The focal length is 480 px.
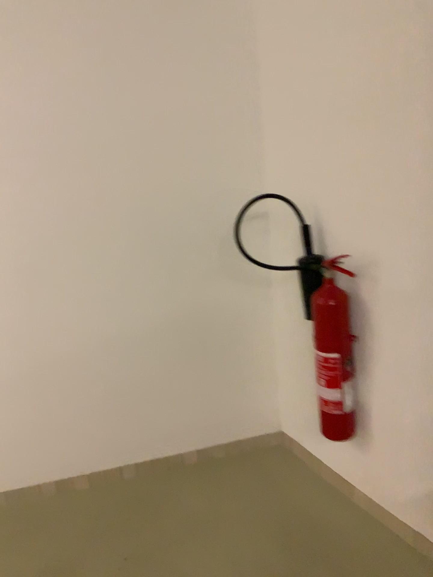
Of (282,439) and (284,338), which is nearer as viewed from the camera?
(284,338)

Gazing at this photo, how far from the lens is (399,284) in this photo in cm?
160

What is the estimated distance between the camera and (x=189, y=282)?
2.19m

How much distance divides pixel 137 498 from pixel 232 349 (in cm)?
79

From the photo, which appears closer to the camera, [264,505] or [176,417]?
[264,505]

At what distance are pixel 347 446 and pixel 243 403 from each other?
562 millimetres

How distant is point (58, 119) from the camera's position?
6.25ft

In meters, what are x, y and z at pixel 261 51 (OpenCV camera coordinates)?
(0.19, -0.95, 2.00)

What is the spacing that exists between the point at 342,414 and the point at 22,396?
136 cm

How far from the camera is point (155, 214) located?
2.08 meters

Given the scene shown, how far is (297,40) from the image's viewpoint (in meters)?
1.78

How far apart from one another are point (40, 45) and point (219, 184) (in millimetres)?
878

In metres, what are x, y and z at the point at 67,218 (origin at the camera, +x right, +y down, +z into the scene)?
(-0.61, -0.26, 2.00)

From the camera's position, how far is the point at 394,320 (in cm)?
165

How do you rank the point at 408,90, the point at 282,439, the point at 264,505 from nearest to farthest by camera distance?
the point at 408,90 < the point at 264,505 < the point at 282,439

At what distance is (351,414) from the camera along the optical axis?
185 cm

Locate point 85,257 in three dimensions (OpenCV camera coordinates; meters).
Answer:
(-0.55, -0.11, 2.05)

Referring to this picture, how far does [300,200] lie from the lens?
198 centimetres

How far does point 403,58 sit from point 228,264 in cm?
111

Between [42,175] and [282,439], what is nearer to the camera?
[42,175]

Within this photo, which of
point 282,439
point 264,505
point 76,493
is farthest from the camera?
point 282,439

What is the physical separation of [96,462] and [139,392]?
0.38 m

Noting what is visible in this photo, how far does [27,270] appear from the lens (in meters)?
2.01
